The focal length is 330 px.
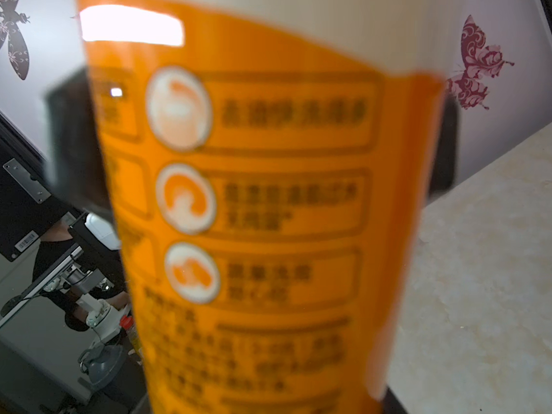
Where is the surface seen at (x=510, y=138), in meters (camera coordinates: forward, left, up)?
(0.763, -0.539, 0.148)

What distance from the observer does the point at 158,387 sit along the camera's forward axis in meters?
0.063

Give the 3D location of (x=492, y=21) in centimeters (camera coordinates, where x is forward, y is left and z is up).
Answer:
(66.4, -43.9, 35.2)

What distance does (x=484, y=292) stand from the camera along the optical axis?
526 millimetres

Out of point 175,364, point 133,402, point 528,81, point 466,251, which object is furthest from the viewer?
point 133,402

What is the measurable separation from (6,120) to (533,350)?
959 millimetres

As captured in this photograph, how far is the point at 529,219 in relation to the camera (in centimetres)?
56.5

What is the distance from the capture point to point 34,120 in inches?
25.64

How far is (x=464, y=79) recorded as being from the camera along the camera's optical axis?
2.310ft

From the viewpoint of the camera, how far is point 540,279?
48.7 cm

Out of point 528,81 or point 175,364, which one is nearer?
point 175,364

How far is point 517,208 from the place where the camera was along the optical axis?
23.43 inches

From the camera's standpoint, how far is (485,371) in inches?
17.77

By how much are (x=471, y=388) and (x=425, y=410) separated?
0.067 metres

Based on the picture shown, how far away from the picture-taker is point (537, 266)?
0.504 metres

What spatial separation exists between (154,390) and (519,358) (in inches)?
20.54

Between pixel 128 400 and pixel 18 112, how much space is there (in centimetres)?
67.0

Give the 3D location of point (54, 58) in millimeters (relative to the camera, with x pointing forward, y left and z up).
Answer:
(608, 424, 265)

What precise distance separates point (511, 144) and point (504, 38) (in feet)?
0.730

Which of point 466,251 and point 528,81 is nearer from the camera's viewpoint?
point 466,251

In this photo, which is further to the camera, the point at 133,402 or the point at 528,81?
the point at 133,402

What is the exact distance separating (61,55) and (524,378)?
87.1 cm

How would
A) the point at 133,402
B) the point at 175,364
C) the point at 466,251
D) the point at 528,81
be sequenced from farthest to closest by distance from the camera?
the point at 133,402
the point at 528,81
the point at 466,251
the point at 175,364
